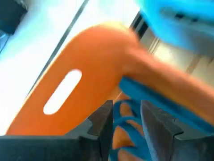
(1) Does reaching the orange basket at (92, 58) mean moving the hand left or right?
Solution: Left, judging by the image.
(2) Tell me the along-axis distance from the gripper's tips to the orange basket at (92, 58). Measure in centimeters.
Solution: The orange basket at (92, 58) is 6 cm ahead.
